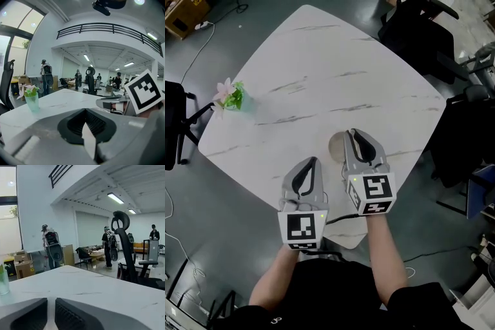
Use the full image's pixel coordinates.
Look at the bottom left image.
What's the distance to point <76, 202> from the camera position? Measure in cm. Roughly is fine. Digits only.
371

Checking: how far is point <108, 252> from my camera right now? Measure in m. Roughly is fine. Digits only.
3.39

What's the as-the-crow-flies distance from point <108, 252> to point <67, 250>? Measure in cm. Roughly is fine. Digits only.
159

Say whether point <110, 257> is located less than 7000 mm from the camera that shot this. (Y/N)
Y

